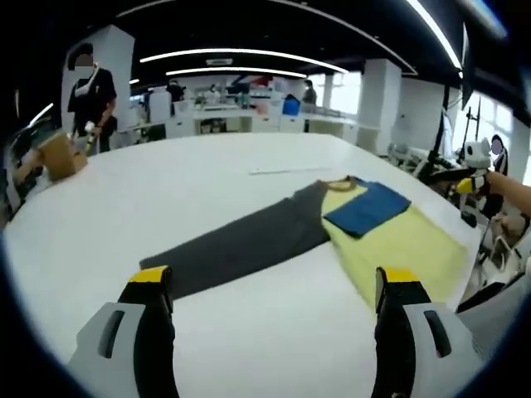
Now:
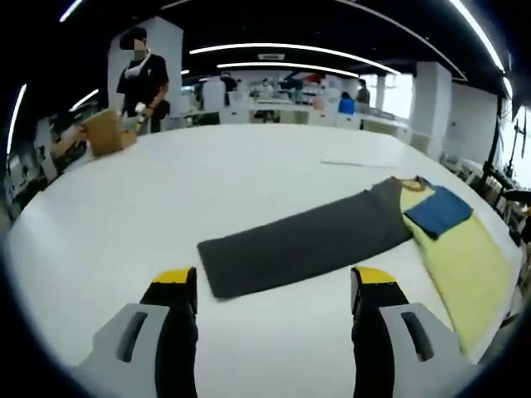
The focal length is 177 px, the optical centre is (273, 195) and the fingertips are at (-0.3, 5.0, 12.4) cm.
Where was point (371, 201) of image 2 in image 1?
[290, 209]
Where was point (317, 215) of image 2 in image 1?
[237, 226]
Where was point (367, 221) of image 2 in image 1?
[282, 229]
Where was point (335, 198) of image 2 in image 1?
[258, 208]
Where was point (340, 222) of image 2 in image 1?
[256, 232]
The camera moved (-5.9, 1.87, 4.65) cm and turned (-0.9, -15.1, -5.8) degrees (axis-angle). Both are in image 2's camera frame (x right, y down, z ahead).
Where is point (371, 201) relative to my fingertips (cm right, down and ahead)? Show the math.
Same point in image 1: (290, 209)
Lens distortion: too large to triangulate
Depth by eye ≈ 30.4 cm
Right of the camera ≈ 19.0 cm
Down from the camera ≈ 1.3 cm
Offset = (right, down, depth) - fingertips = (19.0, 1.3, 30.4) - (-0.3, 5.0, 12.4) = (19.3, -3.7, 18.0) cm
Between the fingers? no
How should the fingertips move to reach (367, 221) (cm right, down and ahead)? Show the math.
Same point in image 1: (282, 229)
Lens distortion: too large to triangulate
Depth by eye ≈ 25.6 cm
Right of the camera ≈ 15.3 cm
Down from the camera ≈ 4.3 cm
Offset = (right, down, depth) - fingertips = (15.3, 4.3, 25.6) - (-0.3, 5.0, 12.4) = (15.6, -0.7, 13.2) cm
Between the fingers? no
